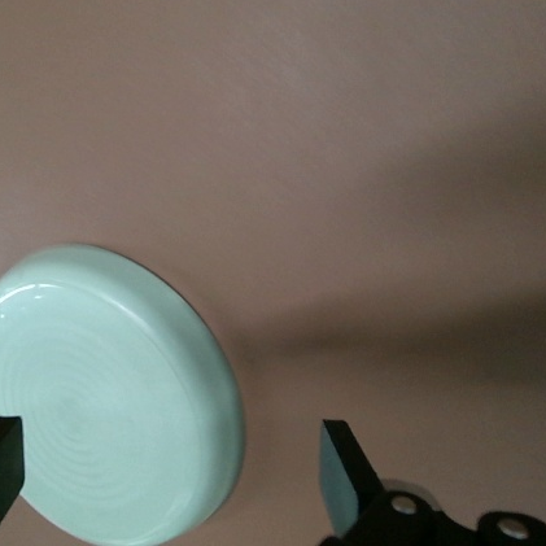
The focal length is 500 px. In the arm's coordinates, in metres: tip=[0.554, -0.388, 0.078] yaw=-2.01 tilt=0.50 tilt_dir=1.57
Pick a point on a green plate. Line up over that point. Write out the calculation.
Green plate: at (87, 348)
Spot straight below the gripper: (262, 324)
Gap right in the picture ≈ -0.087 m
Gap up in the picture ≈ -0.021 m
Picture right, in the arm's axes = (cos(yaw), sin(yaw)) = (cos(-2.01), sin(-2.01)) = (-0.425, -0.905)
Picture up, in the arm's axes = (-sin(yaw), cos(yaw)) = (0.905, -0.425)
Move = gap right × picture right + gap up × picture up = -0.087 × (-0.425, -0.905) + (-0.021) × (0.905, -0.425) = (0.018, 0.088) m
Goal = tip + move = (0.554, -0.388) + (0.018, 0.088) = (0.572, -0.300) m
Length of the move = √(0.018² + 0.088²) = 0.090 m
Lined up to begin with (within 0.02 m)? 0.090 ≥ 0.02, so no
